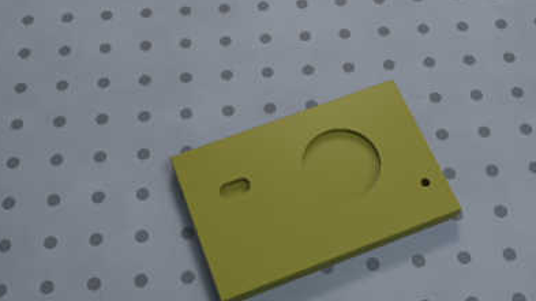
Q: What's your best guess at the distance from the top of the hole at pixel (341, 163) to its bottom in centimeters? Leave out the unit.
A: 0.4
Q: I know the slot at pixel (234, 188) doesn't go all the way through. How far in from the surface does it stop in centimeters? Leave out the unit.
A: 0.4
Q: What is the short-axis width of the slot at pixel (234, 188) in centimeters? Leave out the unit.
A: 0.8
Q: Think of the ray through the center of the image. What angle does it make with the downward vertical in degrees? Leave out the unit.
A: 25
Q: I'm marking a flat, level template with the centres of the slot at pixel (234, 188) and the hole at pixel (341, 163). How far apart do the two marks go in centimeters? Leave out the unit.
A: 5.0
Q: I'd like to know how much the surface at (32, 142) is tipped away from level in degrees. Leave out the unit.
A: 0
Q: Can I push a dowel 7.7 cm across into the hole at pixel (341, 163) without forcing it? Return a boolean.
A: false
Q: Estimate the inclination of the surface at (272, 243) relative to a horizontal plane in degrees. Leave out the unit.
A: 0
